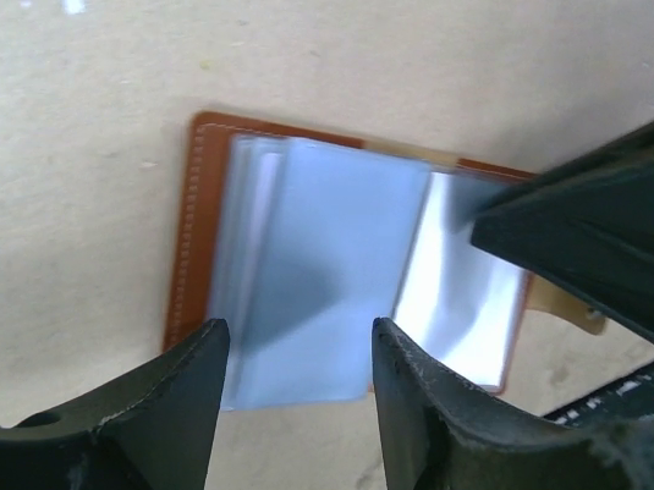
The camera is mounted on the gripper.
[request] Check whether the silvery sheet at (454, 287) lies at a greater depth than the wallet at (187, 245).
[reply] yes
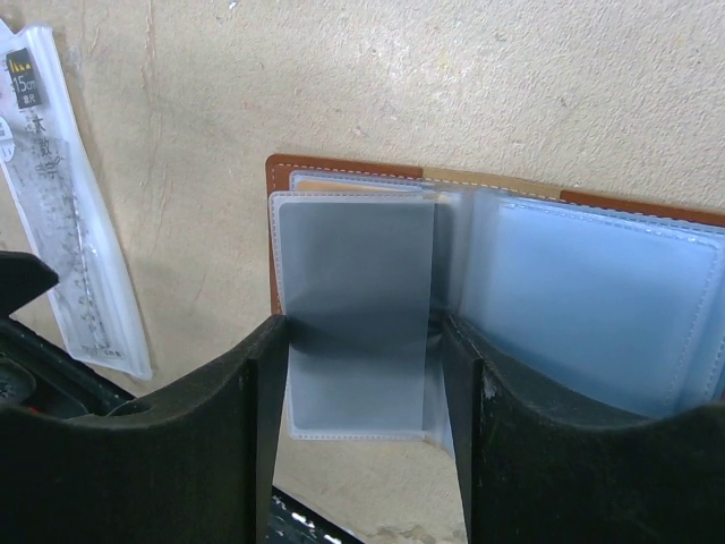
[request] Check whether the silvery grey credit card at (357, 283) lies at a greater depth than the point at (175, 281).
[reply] no
